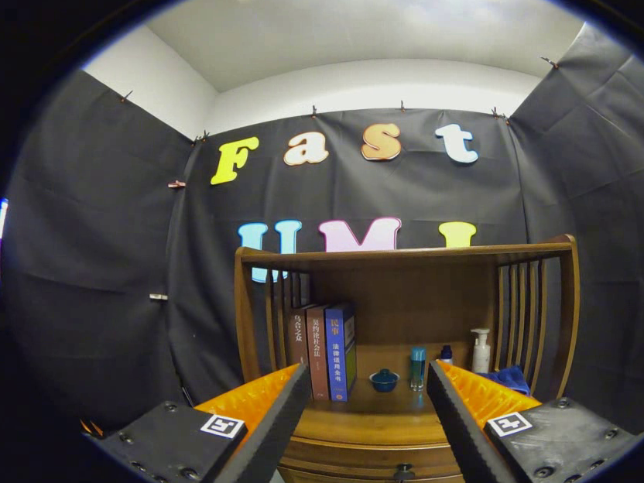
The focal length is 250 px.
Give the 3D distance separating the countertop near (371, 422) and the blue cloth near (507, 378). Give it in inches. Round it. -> 12 in
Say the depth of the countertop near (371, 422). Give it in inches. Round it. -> 14 in
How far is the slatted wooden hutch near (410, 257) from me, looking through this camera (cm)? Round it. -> 33 cm
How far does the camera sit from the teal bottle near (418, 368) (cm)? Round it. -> 50 cm
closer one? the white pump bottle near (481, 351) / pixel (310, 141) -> the white pump bottle near (481, 351)
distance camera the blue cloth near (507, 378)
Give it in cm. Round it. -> 34 cm
